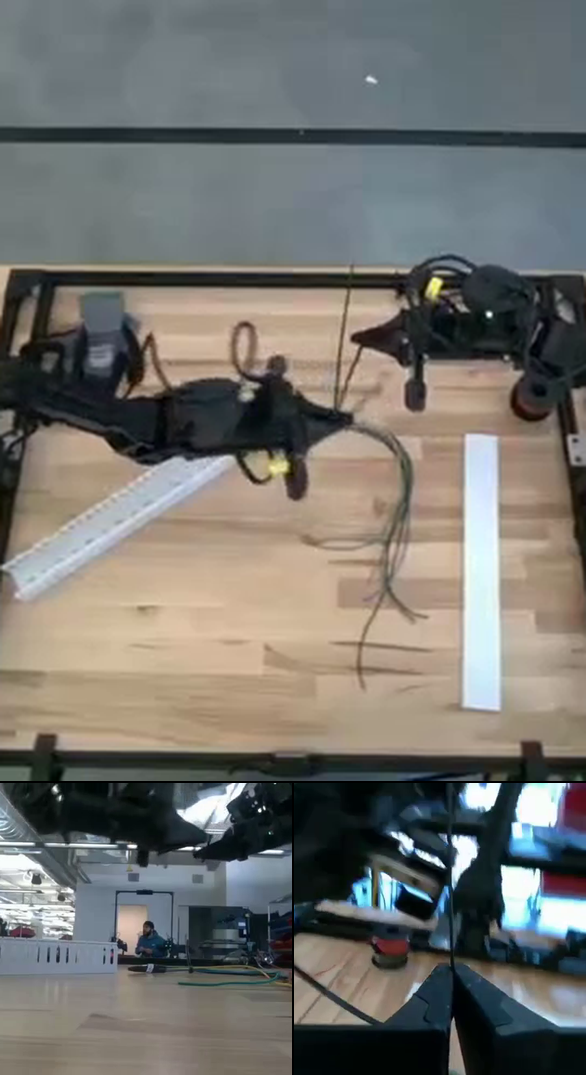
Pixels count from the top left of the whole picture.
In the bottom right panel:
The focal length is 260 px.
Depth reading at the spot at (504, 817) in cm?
48.6
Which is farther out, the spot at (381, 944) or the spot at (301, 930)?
spot at (301, 930)
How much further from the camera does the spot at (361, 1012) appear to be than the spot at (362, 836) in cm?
19.6
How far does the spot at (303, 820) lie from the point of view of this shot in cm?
16.0
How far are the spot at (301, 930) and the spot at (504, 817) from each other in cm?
48.6
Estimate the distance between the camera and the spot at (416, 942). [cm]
57.3
